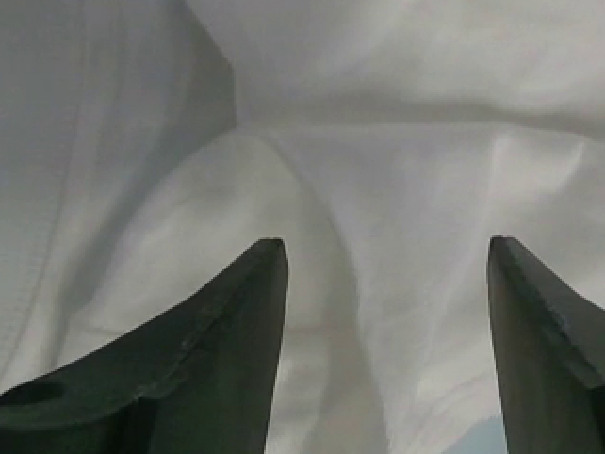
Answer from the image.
| proximity winner the surface at column 27, row 413 vs the surface at column 524, row 159 | the surface at column 27, row 413 |
| the surface at column 315, row 413 ↔ the surface at column 27, row 413 distance | 13.9 centimeters |
| deeper of the surface at column 332, row 78 and the surface at column 315, row 413 | the surface at column 315, row 413 |
